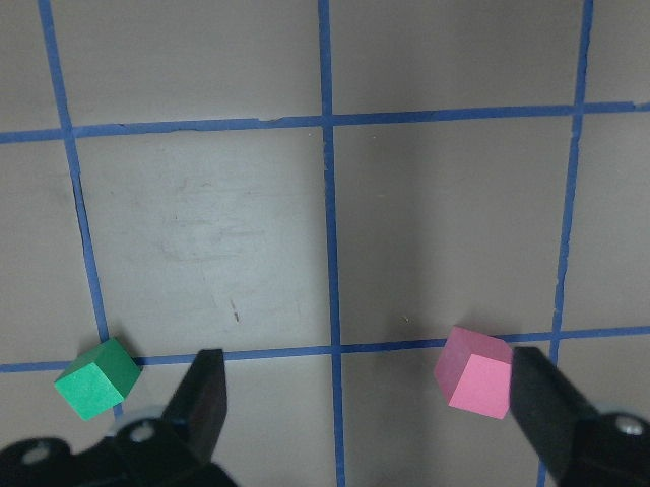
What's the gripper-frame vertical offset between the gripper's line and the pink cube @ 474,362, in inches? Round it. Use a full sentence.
In the wrist view, the vertical jog that puts the tool tip in line with the pink cube @ 474,362 is 5 in down.
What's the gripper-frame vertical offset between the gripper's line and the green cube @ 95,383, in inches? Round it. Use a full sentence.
In the wrist view, the vertical jog that puts the tool tip in line with the green cube @ 95,383 is 6 in down.
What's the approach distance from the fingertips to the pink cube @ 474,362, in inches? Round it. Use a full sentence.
The pink cube @ 474,362 lies ahead of the gripper tips, along the gripper axis, by 11 in.
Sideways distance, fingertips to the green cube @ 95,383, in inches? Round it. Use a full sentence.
Measured sideways from the fingers, the position of the green cube @ 95,383 is 10 in to the left.
